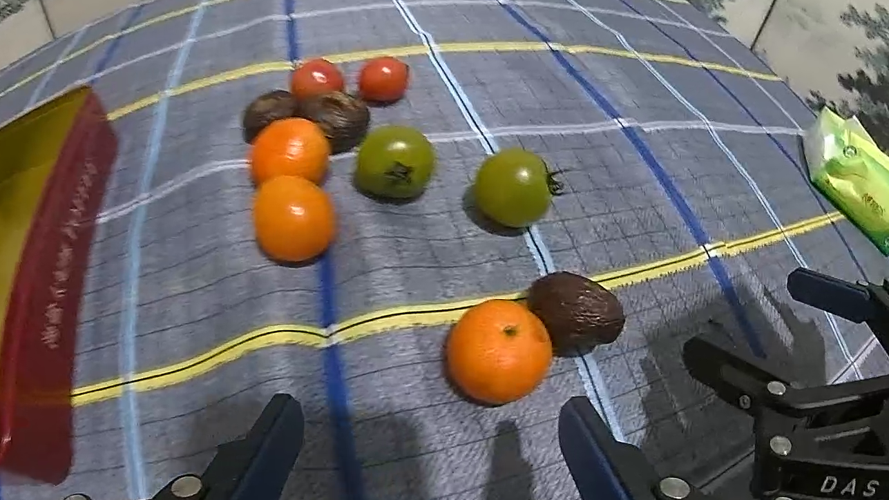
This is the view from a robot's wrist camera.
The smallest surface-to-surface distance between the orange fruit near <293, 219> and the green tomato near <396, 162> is 24 mm.
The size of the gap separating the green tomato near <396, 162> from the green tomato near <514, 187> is 21 mm.
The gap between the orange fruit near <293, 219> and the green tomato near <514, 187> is 63 mm.
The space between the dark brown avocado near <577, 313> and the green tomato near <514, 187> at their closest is 35 mm.
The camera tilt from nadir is 36 deg.
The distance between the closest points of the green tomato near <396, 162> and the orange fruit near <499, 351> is 70 mm.
